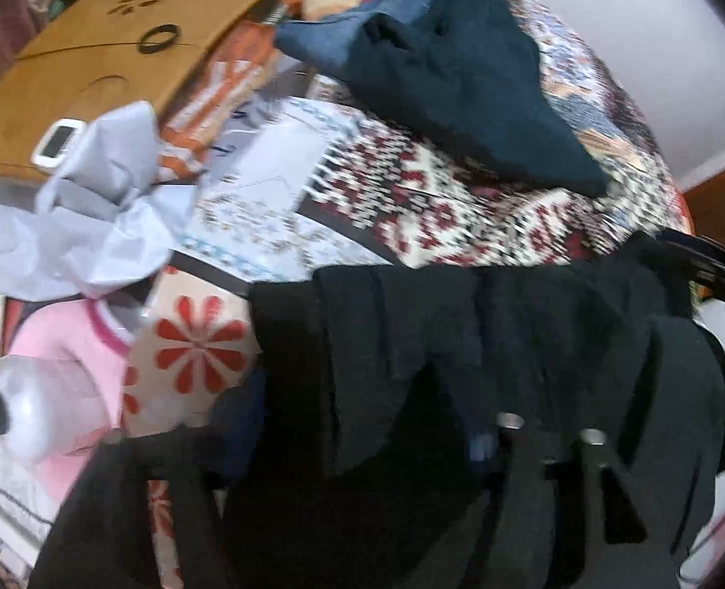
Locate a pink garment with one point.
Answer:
[67,340]

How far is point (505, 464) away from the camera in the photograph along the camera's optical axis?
0.066 metres

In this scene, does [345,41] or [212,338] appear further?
[345,41]

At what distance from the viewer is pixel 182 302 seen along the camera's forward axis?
112mm

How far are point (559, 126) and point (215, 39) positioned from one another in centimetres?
35.6

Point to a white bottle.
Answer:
[32,405]

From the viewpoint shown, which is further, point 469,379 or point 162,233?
point 162,233

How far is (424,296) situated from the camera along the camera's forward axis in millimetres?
125

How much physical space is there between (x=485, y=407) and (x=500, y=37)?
1.242 feet

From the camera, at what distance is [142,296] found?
0.561ft

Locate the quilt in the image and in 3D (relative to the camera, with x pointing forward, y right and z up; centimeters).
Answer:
[428, 210], at (18.3, 4.1, 5.1)

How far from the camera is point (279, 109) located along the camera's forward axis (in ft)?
0.531

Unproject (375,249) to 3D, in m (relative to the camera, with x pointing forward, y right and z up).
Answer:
(0.152, 0.006, 0.022)

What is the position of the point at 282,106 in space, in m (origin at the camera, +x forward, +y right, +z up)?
(0.163, -0.050, 0.117)

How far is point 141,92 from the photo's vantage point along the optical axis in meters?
0.155

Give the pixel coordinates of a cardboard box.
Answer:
[102, 60]

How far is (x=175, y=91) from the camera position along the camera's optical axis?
0.563 ft

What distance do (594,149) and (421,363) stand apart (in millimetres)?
336

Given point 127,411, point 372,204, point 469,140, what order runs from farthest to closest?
point 469,140
point 372,204
point 127,411

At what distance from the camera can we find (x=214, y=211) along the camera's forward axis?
128 millimetres

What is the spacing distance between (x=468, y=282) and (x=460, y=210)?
7.7 centimetres
